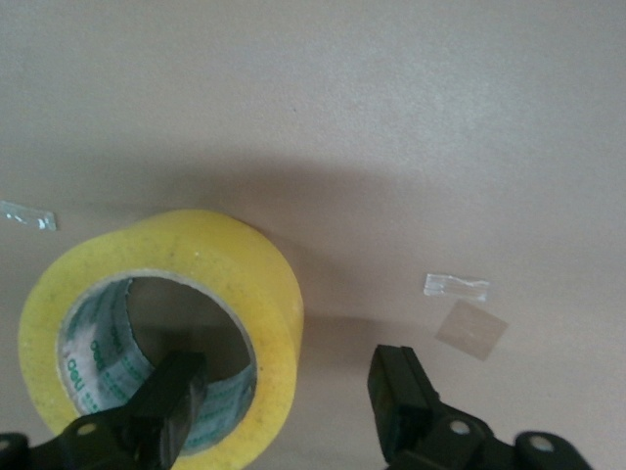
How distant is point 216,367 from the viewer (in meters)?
0.20

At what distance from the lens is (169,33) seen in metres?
0.16

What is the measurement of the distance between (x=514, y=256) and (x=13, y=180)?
0.24 m

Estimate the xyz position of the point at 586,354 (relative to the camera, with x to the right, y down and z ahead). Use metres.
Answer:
(0.137, 0.060, 0.190)

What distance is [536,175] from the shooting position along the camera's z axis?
170 mm

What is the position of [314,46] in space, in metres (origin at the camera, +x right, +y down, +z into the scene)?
(0.000, -0.081, 0.162)

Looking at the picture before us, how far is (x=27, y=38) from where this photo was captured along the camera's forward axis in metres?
0.17

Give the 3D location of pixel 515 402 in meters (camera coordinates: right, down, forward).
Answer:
(0.105, 0.087, 0.197)

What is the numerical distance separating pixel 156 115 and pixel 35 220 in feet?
0.27

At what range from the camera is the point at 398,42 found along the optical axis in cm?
16.0

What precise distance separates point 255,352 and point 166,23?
143mm

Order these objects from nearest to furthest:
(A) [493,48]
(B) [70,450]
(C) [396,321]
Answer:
1. (B) [70,450]
2. (A) [493,48]
3. (C) [396,321]

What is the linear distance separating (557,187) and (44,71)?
0.778 feet

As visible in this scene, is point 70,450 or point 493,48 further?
point 493,48

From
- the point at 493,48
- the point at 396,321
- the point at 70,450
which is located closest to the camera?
the point at 70,450

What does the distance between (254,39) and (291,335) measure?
0.12 metres

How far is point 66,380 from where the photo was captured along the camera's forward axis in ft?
0.49

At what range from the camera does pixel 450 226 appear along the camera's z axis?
0.581 ft

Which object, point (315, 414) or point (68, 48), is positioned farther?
point (315, 414)

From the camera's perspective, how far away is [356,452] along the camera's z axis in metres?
0.21

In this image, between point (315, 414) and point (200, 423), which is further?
point (315, 414)

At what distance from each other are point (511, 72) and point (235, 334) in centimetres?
17.7

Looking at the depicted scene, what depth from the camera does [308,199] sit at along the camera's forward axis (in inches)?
6.95
